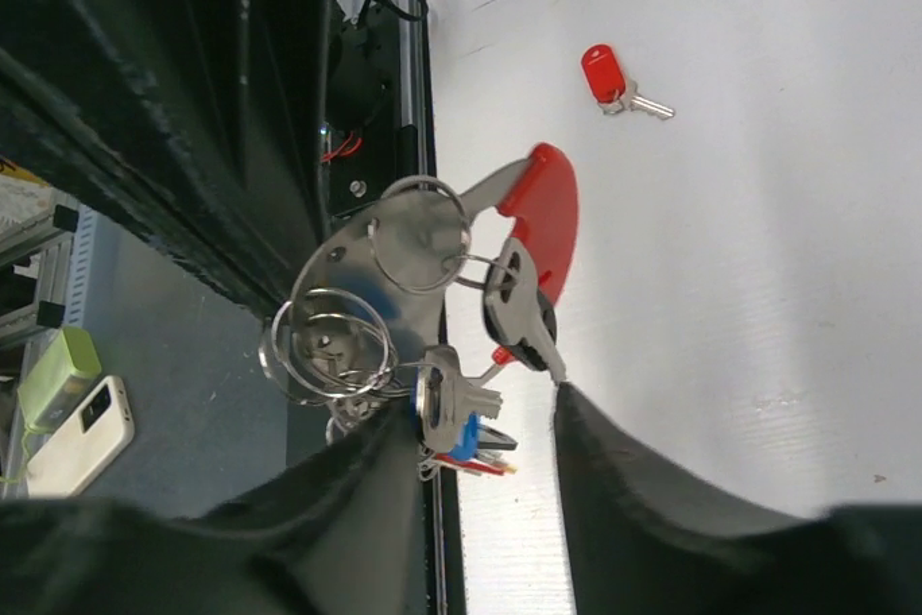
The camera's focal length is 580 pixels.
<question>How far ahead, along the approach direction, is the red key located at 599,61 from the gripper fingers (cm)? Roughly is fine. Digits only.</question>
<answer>31</answer>
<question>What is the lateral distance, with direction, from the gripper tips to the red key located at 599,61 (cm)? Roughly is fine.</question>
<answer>right 7</answer>
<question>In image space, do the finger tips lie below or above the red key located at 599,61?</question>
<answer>below</answer>
